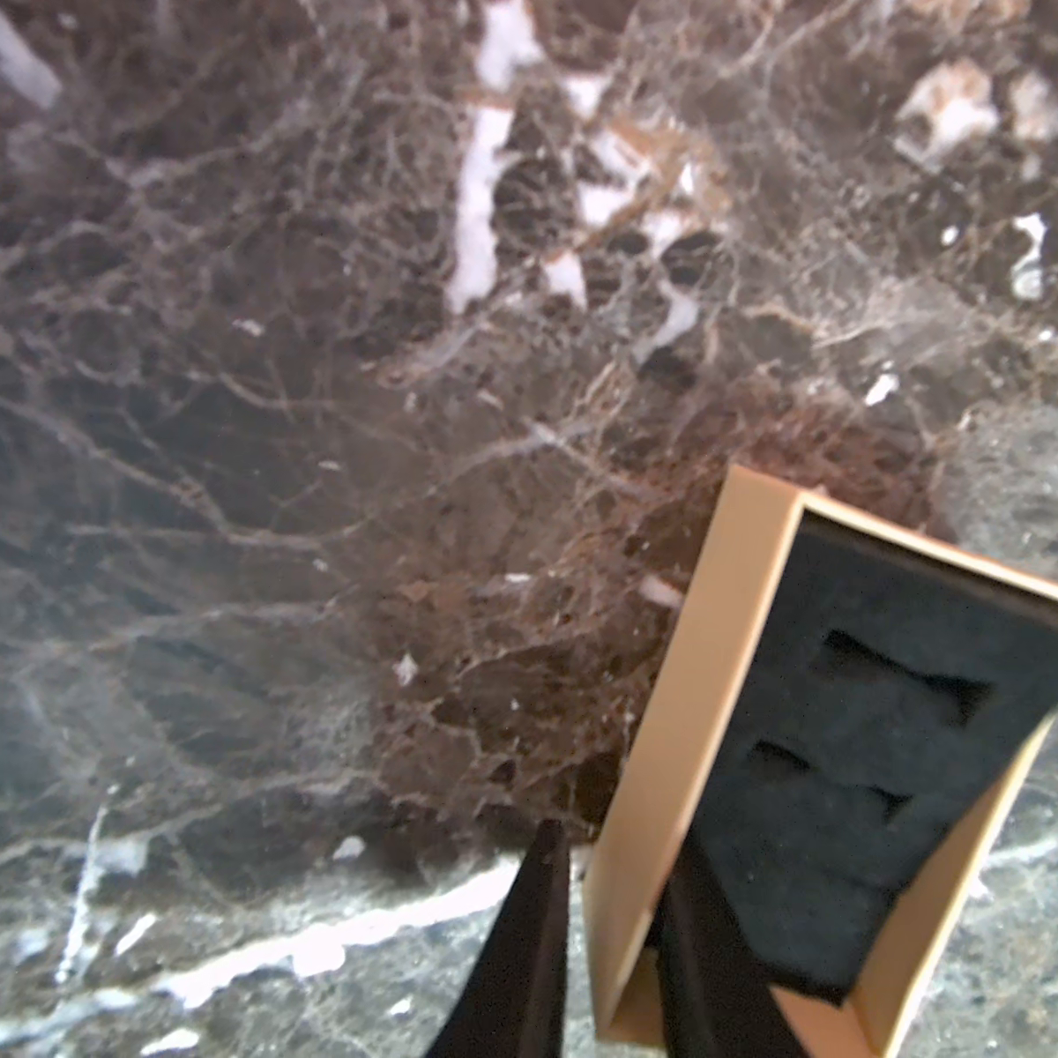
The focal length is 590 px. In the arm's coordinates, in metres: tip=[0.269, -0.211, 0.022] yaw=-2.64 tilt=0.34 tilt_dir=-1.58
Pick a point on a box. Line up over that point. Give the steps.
Box: pixel (883, 982)
Where the gripper would land: (607, 850)
Error right in the image ~ 0.044 m
Error up in the image ~ -0.021 m
Image right, in the arm's axes = (cos(yaw), sin(yaw)) = (cos(-2.64), sin(-2.64)) = (-0.877, -0.481)
Image up, in the arm's axes = (-sin(yaw), cos(yaw)) = (0.481, -0.877)
Move = error right * image right + error up * image up = 0.044 * (-0.877, -0.481) + (-0.021) * (0.481, -0.877) = (-0.049, -0.003) m
Goal = tip + move = (0.269, -0.211) + (-0.049, -0.003) = (0.220, -0.214) m
Distance to move = sqrt((-0.049)**2 + (-0.003)**2) = 0.049 m
Lined up already (within 0.02 m)? 0.049 >= 0.02, so no
